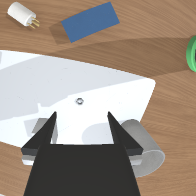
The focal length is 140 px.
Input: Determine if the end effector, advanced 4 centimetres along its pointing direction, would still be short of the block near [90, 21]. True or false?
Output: True
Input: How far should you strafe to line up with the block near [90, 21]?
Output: Roughly 0.5 inches right for the block near [90, 21].
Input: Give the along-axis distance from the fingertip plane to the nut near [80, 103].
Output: Approx. 3.6 inches.
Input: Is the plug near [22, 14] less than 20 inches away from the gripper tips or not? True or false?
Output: True
